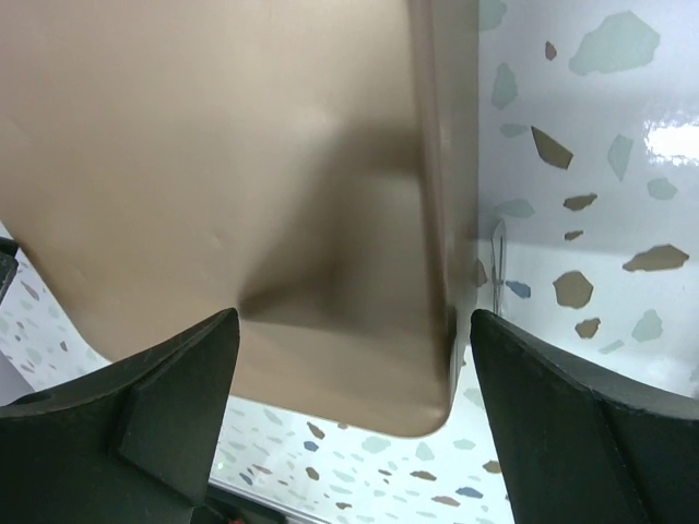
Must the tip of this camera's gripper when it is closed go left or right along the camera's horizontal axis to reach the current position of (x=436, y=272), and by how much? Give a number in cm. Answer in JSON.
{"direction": "right", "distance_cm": 2.2}

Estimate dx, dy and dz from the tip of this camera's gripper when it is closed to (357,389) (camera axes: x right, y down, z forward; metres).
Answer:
(0.001, 0.024, 0.000)

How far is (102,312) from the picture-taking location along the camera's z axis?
187mm

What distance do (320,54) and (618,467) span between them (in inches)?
3.59

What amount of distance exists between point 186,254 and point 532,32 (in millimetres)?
128

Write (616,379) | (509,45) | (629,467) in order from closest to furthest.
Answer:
(629,467) < (616,379) < (509,45)

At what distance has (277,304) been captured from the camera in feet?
0.453

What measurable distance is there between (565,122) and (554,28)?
0.028m

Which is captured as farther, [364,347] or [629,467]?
[364,347]

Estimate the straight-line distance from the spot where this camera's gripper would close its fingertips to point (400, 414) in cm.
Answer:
3.7

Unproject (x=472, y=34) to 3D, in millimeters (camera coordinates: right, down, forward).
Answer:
(33, -68, 123)

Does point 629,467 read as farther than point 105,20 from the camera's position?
No

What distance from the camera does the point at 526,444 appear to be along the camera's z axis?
0.101 m

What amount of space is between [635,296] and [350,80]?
0.142 metres

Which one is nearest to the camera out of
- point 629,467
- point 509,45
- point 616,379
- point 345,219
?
point 629,467

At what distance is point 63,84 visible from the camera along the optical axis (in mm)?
117

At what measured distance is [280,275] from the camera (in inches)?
5.12

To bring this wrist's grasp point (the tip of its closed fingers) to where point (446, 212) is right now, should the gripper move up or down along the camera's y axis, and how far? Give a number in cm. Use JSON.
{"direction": "up", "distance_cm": 3.2}

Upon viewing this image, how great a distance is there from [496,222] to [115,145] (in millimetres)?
133

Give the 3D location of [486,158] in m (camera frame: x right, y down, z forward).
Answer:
(0.046, -0.039, 0.154)

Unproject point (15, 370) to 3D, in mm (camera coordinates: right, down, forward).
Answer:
(-428, 127, 530)

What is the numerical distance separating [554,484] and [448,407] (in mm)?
57

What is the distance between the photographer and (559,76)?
0.430 ft

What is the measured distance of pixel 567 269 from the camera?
6.62 inches

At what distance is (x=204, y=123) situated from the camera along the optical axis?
0.107 m

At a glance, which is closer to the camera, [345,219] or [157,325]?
[345,219]

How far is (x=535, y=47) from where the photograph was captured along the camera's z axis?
129 mm
